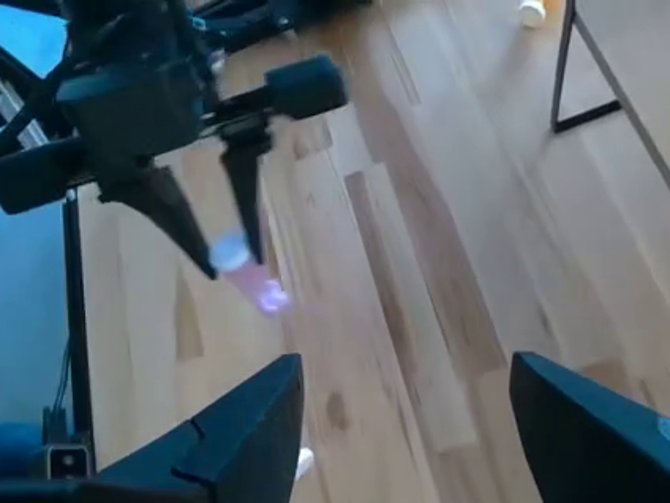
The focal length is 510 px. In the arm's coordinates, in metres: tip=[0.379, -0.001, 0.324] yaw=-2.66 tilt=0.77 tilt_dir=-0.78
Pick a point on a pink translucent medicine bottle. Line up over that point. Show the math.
Pink translucent medicine bottle: pixel (233, 260)
Spot straight below the gripper: (499, 450)
Error right in the image: about -0.143 m
Error up in the image: about 0.106 m
Image right, in the arm's axes = (cos(yaw), sin(yaw)) = (cos(-2.66), sin(-2.66)) = (-0.886, -0.463)
Image up, in the arm's axes = (-sin(yaw), cos(yaw)) = (0.463, -0.886)
Move = error right * image right + error up * image up = -0.143 * (-0.886, -0.463) + 0.106 * (0.463, -0.886) = (0.176, -0.028) m
Target = tip + move = (0.379, -0.001) + (0.176, -0.028) = (0.555, -0.029) m
Length of the move = sqrt(0.176^2 + (-0.028)^2) = 0.178 m
Already lined up (within 0.02 m)? 0.178 >= 0.02, so no
